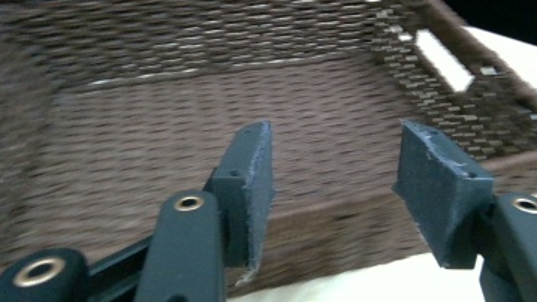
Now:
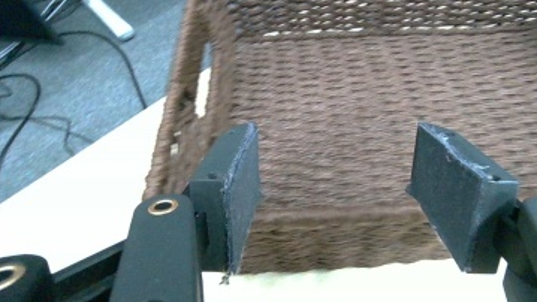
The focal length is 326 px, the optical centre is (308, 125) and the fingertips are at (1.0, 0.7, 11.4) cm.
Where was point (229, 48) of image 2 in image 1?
[31, 102]
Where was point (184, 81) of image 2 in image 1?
out of view
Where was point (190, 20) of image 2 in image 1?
out of view
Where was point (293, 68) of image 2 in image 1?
[119, 114]
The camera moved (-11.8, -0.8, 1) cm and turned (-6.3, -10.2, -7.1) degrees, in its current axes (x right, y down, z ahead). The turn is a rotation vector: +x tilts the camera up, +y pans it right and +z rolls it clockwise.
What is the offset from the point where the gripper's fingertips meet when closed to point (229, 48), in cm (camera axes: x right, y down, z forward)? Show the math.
Match in image 1: (31, 102)
Lens distortion: small
With the camera's turn undone = (31, 102) rotated by (6.3, 10.2, 7.1) degrees = (121, 43)
Disparity in x = 121 - 229 = -108 px
Pixels from centre = 121 - 308 = -187 px
Depth = (focal length * move right - pixels from centre * move ahead) / disparity = (326 * (-11.8) - (-187) * 1) / (-108) = (-3846.8 - (-187)) / (-108) = -3659.8 / (-108) = 33.9 cm
Right of the camera = (x - centre x) * depth / focal length = (229 - 308) * 33.9 / 326 = -8.2 cm
Down from the camera = (y - centre y) * depth / focal length = (48 - 125) * 33.9 / 326 = -8.0 cm
Offset = (right, down, depth) - fingertips = (-8.2, -8.0, 33.9) - (1.0, 0.7, 11.4) = (-9.2, -8.7, 22.5) cm
Between the fingers? no
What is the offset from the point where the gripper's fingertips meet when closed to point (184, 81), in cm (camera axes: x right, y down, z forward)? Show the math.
Match in image 1: out of view, so can't triangulate
Estimated depth ~ 20.9 cm
Right of the camera = (x - centre x) * depth / focal length = (184 - 308) * 20.9 / 326 = -7.9 cm
Down from the camera = (y - centre y) * depth / focal length = (81 - 125) * 20.9 / 326 = -2.8 cm
Offset = (right, down, depth) - fingertips = (-7.9, -2.8, 20.9) - (1.0, 0.7, 11.4) = (-8.9, -3.5, 9.5) cm
Between the fingers? no
